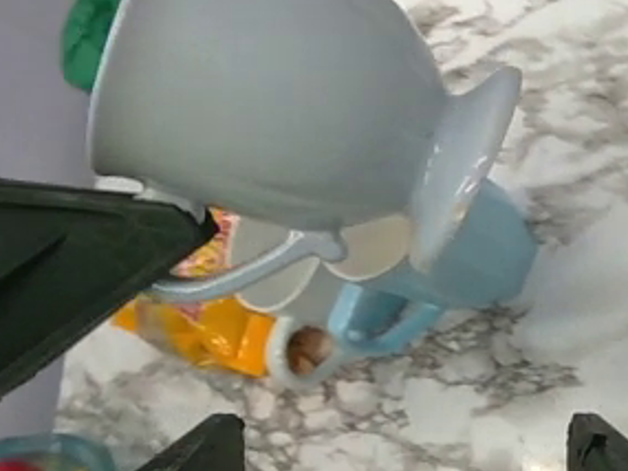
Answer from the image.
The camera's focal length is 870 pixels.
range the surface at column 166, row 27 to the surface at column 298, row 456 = 42.7 centimeters
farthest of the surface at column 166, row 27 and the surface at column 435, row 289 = The surface at column 435, row 289
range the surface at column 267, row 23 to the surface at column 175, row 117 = 3.2 centimeters
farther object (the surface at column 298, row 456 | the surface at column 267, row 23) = The surface at column 298, row 456
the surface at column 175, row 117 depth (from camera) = 21.7 centimeters
